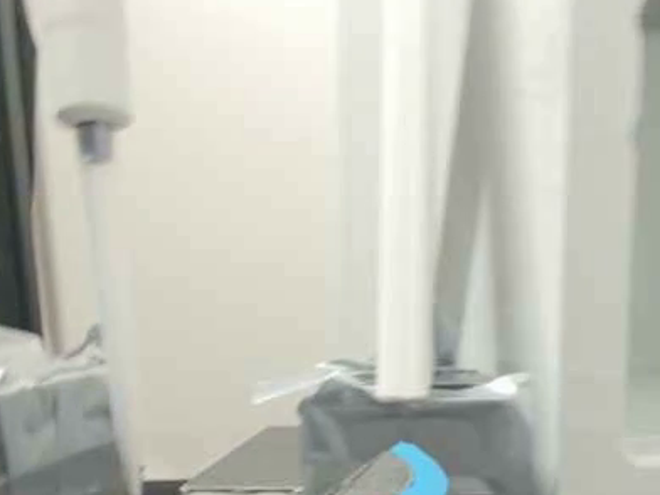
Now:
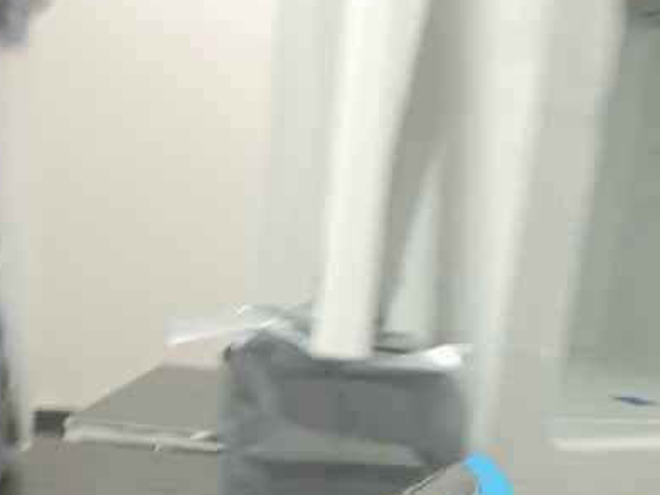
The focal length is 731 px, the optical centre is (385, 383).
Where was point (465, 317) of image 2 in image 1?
[523, 347]
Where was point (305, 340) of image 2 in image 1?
[371, 386]
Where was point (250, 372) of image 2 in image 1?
[321, 421]
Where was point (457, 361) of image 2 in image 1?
[515, 389]
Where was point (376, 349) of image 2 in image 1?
[438, 387]
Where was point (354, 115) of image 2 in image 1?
[393, 176]
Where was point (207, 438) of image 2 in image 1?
[307, 492]
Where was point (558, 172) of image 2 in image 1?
[594, 199]
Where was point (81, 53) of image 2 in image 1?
[172, 155]
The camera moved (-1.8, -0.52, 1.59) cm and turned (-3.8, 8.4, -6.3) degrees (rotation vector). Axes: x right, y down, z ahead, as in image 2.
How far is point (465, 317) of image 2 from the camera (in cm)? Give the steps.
In image 1: (523, 347)
Lens distortion: small
With the camera's turn undone = (523, 347) rotated by (3.8, -8.4, 6.3) degrees = (421, 309)
Disparity in x = 421 - 465 = -44 px
Pixels from centre = 421 - 385 = 36 px
Depth = (focal length · move right - pixels from centre · move ahead) / disparity = (731 · (-1.8) - 36 · 1.59) / (-44) = (-1315.8 - 57.24) / (-44) = -1373.04 / (-44) = 31.2 cm
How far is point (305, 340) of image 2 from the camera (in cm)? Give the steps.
In image 1: (371, 386)
Lens distortion: small
With the camera's turn undone = (371, 386) rotated by (3.8, -8.4, 6.3) degrees = (265, 330)
Disparity in x = 265 - 305 = -40 px
Pixels from centre = 265 - 385 = -120 px
Depth = (focal length · move right - pixels from centre · move ahead) / disparity = (731 · (-1.8) - (-120) · 1.59) / (-40) = (-1315.8 - (-190.8)) / (-40) = -1125 / (-40) = 28.1 cm
